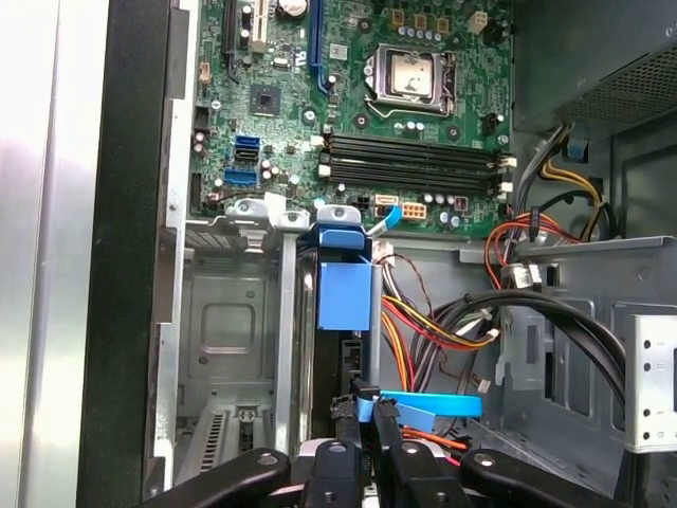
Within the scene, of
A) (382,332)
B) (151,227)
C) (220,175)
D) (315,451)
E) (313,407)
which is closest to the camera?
(315,451)

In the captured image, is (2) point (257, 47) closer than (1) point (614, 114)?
Yes

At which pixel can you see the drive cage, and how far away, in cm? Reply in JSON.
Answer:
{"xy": [227, 319], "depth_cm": 30.7}

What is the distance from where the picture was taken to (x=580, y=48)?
285mm

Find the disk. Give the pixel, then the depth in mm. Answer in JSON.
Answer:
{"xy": [346, 300], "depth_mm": 165}

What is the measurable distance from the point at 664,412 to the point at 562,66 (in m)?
0.240

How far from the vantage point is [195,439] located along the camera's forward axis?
0.238 meters

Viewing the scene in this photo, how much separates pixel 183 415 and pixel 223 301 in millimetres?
84

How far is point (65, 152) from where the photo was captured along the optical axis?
0.431 feet

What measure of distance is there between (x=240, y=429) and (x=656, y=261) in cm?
25.2

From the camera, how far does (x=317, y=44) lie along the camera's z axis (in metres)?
0.307

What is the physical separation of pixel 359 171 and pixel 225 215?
0.559 feet

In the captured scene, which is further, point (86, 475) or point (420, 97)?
point (420, 97)

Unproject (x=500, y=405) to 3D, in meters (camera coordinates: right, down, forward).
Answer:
(0.134, 0.121, 0.342)

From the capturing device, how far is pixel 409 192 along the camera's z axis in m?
0.322

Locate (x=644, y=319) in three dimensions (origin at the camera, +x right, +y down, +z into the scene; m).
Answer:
(0.139, 0.027, 0.187)

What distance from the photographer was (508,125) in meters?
0.347

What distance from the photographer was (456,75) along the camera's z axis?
1.103 feet

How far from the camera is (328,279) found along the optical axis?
0.539 feet

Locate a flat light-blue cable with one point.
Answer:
[434,402]
